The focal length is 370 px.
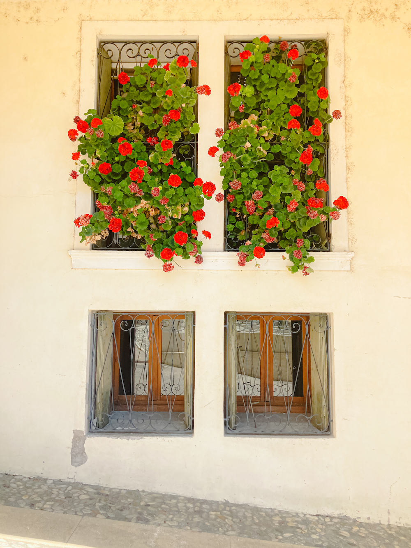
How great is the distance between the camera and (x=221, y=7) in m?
3.43

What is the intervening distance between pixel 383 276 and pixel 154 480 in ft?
8.91

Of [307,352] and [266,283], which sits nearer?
[266,283]

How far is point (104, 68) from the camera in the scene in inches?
147

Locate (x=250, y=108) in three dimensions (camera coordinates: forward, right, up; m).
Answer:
(3.31, 0.41, 1.49)

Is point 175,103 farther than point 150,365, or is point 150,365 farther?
point 150,365

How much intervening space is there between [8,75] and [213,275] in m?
2.72

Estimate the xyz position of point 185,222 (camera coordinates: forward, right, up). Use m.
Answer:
(3.16, -0.17, 0.44)

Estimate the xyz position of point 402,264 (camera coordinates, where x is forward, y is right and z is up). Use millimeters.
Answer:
(3311, 1776, 81)

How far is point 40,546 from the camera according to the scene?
90.2 inches

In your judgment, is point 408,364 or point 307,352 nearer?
point 408,364

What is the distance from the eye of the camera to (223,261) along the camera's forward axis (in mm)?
3299

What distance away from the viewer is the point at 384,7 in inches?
134

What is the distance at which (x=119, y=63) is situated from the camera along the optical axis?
11.6ft

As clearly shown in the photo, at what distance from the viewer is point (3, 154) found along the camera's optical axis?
347 centimetres

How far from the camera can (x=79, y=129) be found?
3.12 m

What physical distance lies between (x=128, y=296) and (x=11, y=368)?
126cm

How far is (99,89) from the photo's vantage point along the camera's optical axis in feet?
11.7

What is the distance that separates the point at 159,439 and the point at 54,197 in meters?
2.40

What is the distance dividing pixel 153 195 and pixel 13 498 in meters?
2.73

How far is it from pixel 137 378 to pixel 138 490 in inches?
40.5
